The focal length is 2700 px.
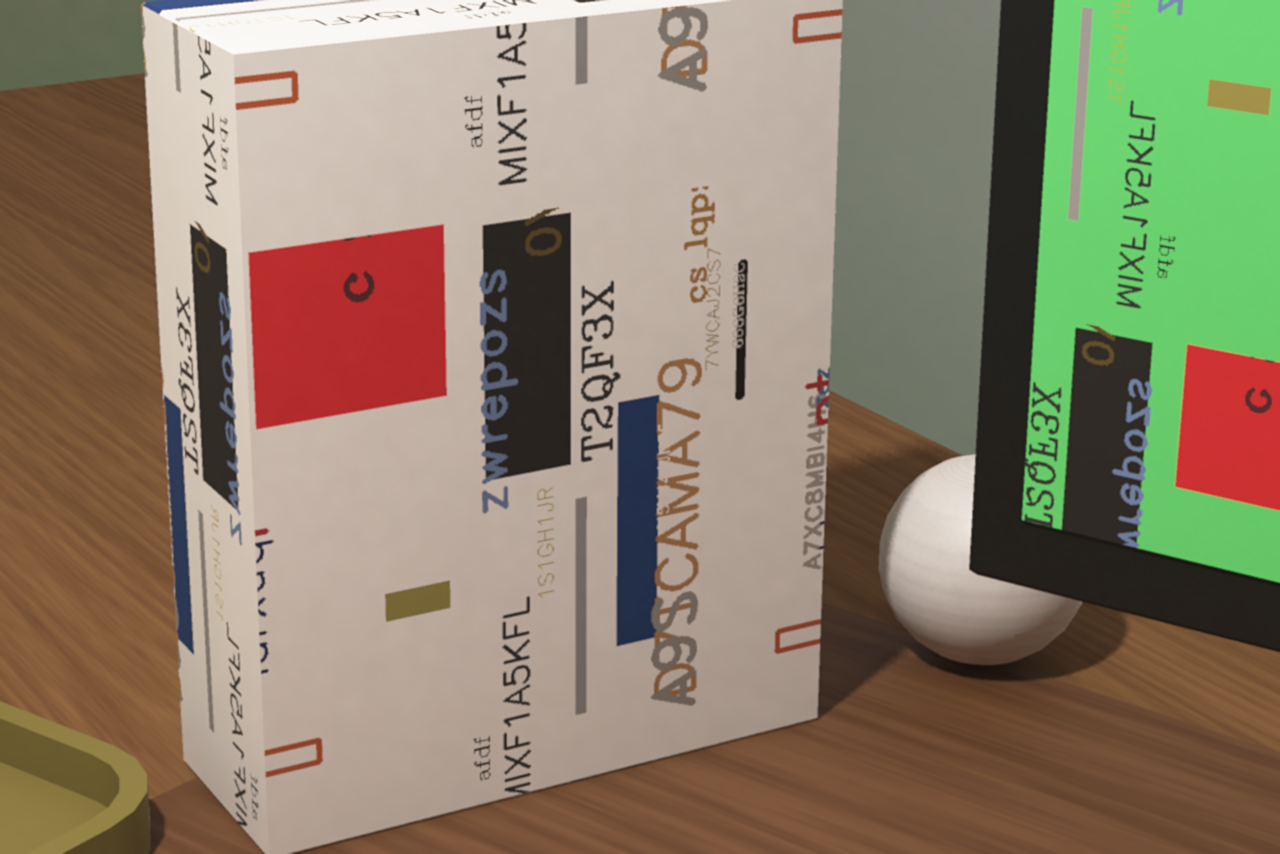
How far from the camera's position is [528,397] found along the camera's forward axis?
2.052 ft

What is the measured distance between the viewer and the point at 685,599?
66.7 centimetres

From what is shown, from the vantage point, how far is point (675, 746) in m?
0.680

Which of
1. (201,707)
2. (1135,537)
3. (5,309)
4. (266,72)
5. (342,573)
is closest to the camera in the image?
(1135,537)

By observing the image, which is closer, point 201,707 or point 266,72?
point 266,72

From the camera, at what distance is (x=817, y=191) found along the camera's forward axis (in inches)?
25.51

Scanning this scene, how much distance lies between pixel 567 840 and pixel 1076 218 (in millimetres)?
280

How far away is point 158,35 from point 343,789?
0.179 m

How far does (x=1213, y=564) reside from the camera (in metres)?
0.410

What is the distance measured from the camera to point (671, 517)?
2.154ft

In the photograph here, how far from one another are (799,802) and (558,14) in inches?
7.91

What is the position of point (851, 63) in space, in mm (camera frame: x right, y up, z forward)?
(101, 173, 1290)

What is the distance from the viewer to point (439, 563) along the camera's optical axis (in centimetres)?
62.7

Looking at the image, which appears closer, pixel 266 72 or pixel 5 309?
pixel 266 72

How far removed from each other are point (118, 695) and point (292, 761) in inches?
4.10

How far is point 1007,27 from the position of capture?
0.404m

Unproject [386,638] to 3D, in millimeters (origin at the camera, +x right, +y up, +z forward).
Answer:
(-59, -49, 627)

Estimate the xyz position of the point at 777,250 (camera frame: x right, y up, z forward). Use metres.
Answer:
(0.033, 0.042, 0.647)

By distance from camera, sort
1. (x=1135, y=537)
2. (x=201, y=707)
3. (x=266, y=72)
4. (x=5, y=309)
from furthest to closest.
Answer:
1. (x=5, y=309)
2. (x=201, y=707)
3. (x=266, y=72)
4. (x=1135, y=537)

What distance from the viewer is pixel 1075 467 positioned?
41.9 cm

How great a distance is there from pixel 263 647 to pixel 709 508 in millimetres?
118

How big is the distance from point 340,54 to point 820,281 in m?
0.142
